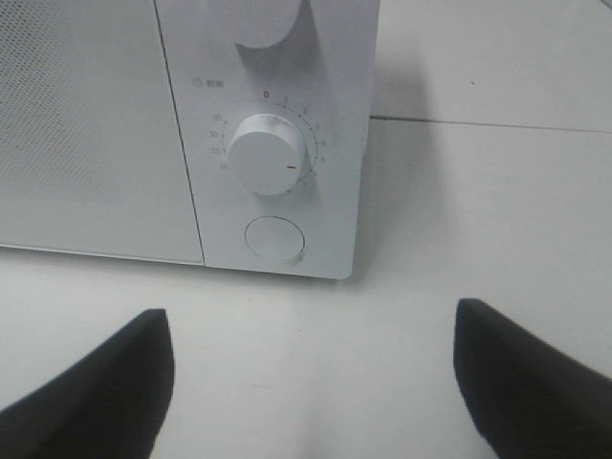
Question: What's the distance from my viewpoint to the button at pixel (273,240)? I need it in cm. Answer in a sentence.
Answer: Relative to the camera, the button at pixel (273,240) sits at a depth of 27.6 cm.

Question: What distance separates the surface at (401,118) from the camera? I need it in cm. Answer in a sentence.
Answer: As far as I can tell, the surface at (401,118) is 49.6 cm from the camera.

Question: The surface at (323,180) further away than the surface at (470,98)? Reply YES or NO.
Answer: NO.

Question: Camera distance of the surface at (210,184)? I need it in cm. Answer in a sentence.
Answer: The image puts the surface at (210,184) at a depth of 25.7 cm.

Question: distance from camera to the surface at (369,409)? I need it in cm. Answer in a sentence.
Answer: The distance from the camera to the surface at (369,409) is 23.8 cm.

